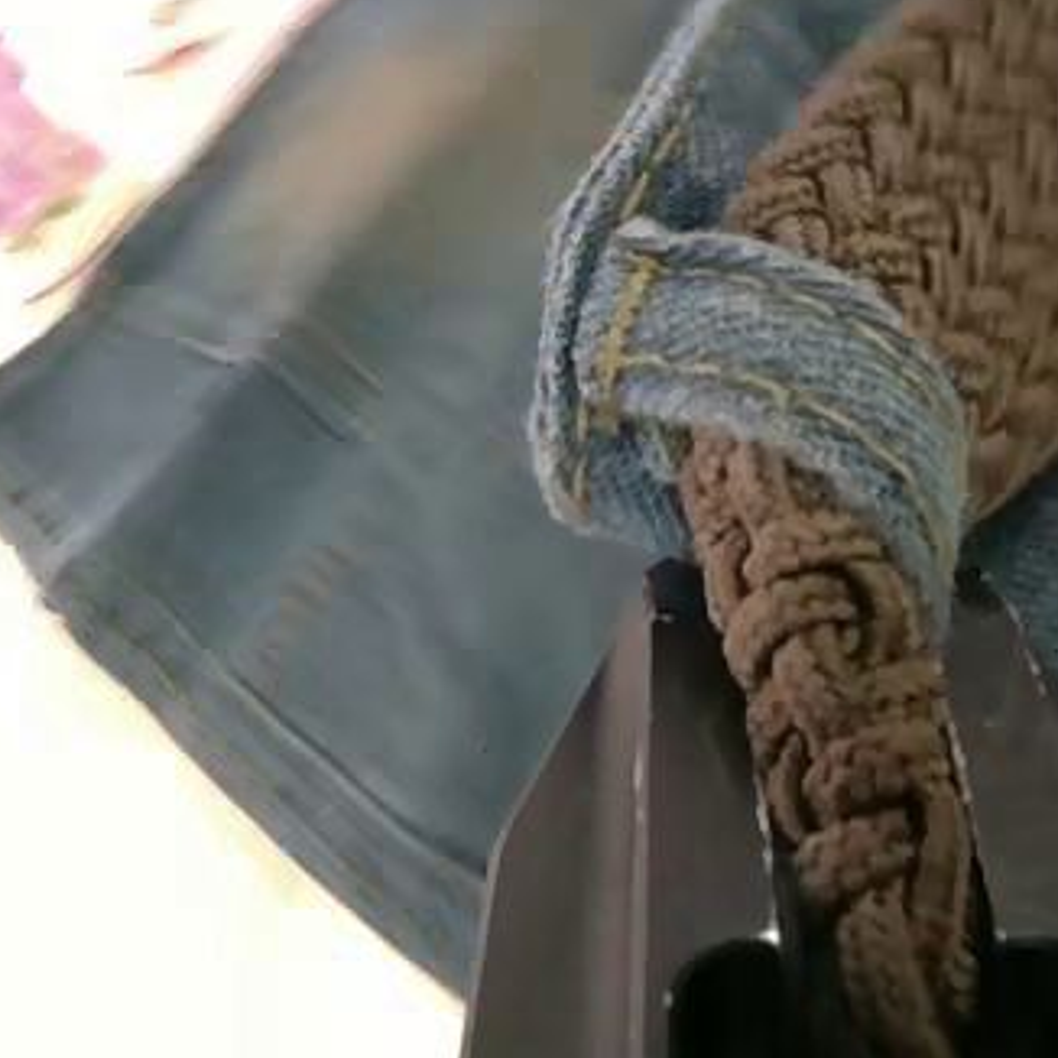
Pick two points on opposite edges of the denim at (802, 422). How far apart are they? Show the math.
True size ≈ 2.9 cm
Endpoints: (542, 352), (962, 465)
Size in the image = sqrt((962 - 542)^2 + (465 - 352)^2) = 435 px
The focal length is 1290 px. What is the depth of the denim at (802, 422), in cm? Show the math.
Distance = focal length * true size / size in the image = 1290 * 2.9 / 435 = 8.6 cm
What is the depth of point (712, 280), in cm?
8.3
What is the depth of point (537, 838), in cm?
6.4
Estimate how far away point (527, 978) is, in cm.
5.8
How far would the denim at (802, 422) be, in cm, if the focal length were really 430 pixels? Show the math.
Distance = focal length * true size / size in the image = 430 * 2.9 / 435 = 2.9 cm
